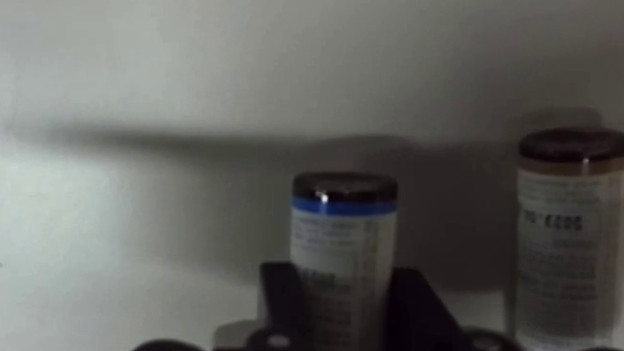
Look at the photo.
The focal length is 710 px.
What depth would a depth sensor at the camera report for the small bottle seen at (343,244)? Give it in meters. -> 0.158 metres
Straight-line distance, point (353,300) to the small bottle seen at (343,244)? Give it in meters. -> 0.013 metres
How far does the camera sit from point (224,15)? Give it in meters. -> 0.172 metres
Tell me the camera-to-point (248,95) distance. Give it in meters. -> 0.177 metres
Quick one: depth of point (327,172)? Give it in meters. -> 0.171 metres
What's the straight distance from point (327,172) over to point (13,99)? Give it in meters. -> 0.080 metres
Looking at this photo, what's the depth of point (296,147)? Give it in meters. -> 0.182 metres
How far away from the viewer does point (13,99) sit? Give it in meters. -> 0.171 metres
